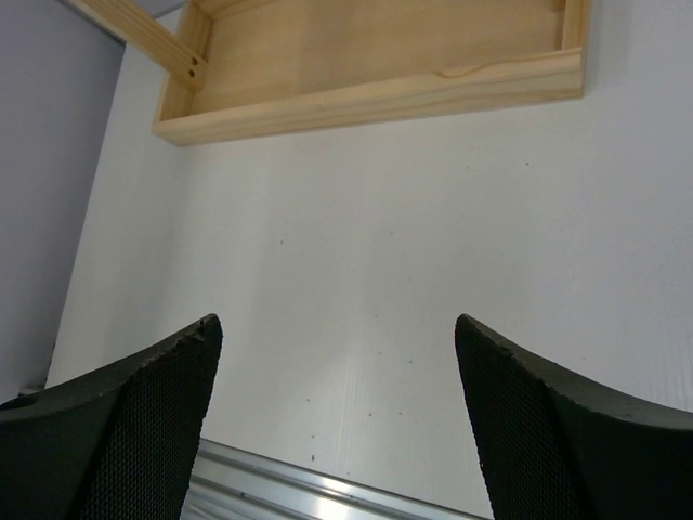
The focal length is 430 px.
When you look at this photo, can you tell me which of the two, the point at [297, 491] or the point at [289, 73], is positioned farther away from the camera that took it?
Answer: the point at [289, 73]
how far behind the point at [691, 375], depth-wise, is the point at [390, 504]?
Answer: 8.4 centimetres
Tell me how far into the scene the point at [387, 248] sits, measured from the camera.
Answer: 44.5 centimetres
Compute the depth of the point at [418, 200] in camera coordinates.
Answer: 43.9 centimetres
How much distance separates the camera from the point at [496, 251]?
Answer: 38.8 centimetres
